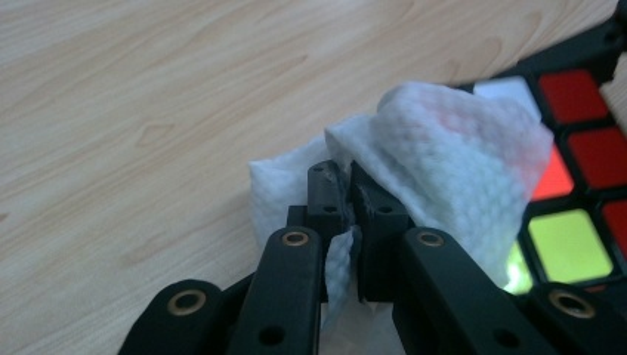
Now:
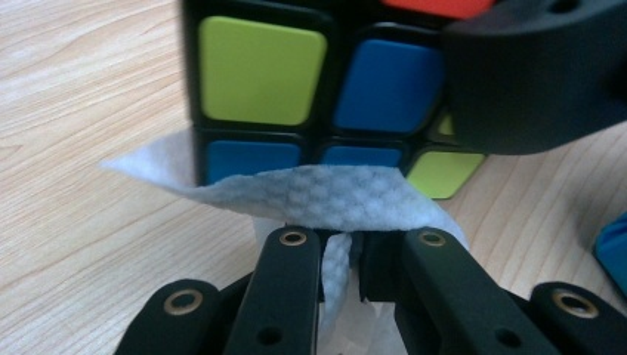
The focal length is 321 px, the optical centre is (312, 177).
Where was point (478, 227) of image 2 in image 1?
hidden
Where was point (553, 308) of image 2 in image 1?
on the gripper
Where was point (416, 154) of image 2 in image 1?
moved
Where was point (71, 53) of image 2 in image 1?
[200, 43]
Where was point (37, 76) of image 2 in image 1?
[177, 63]
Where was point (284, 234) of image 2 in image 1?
on the gripper
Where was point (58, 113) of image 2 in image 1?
[197, 96]
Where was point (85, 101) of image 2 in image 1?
[216, 86]
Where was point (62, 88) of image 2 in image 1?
[197, 74]
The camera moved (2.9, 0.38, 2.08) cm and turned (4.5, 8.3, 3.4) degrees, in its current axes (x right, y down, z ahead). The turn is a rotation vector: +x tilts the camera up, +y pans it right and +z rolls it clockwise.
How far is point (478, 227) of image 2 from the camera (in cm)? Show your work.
In image 1: hidden, so can't triangulate
Depth by eye ≈ 14.6 cm
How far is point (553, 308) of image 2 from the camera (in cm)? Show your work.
In image 1: it moves with the camera, so can't triangulate
Depth by eye ≈ 5.4 cm
